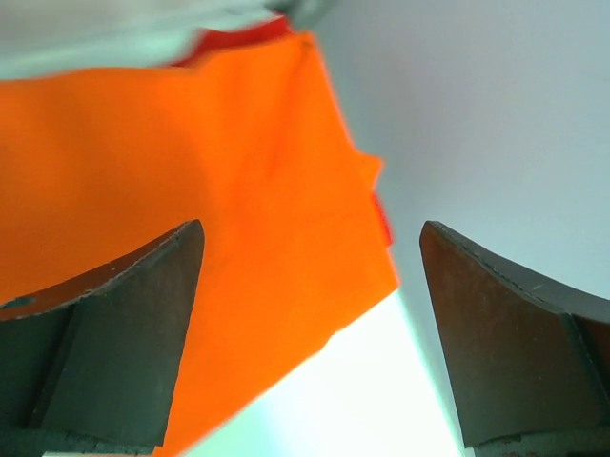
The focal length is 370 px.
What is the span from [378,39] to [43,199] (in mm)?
262

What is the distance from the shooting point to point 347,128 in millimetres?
354

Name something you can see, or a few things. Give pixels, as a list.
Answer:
- red t-shirt (239,36)

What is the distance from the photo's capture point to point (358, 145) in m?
0.352

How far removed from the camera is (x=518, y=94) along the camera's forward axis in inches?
9.42

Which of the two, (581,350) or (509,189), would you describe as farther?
(509,189)

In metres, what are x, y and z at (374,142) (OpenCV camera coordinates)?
(0.059, -0.081, 0.339)

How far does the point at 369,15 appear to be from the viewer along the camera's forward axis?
29.4 cm

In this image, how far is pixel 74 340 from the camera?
66 millimetres

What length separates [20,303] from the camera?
0.070 meters

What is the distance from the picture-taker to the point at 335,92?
13.74 inches

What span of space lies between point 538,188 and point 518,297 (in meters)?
0.209

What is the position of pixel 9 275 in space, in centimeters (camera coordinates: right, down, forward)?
(-15.7, 2.3, 19.2)

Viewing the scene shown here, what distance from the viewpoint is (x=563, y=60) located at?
8.46 inches

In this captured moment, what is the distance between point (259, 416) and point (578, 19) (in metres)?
0.322

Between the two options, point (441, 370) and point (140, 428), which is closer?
point (140, 428)

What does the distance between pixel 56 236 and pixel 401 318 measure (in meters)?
0.302

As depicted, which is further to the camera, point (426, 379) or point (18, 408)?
point (426, 379)
